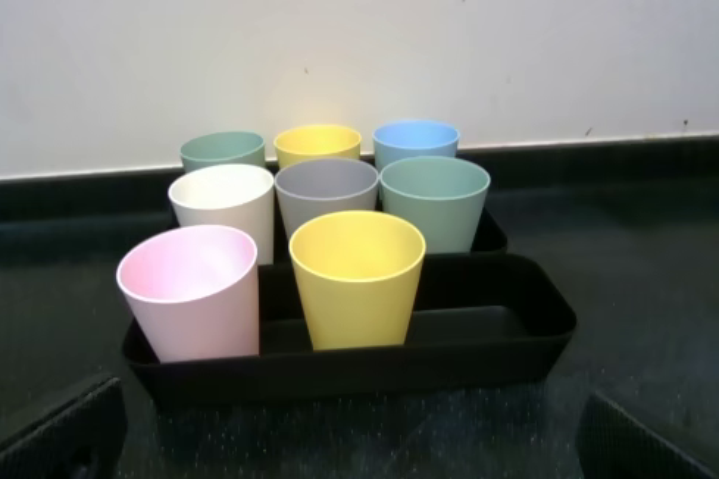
> If someone pokes the left side of the pink cup at (187,272) from the camera's perspective, does it slide closer or farther with respect to the blue cup at (433,134)?
A: farther B: closer
B
> Should the camera swing right or left to carry the pink cup at (187,272) away from the centre of the view?
A: left B: right
B
> To carry the blue cup at (433,134) over to the grey cup at (325,185), should the arm head toward the left side of the frame?
A: yes B: no
A
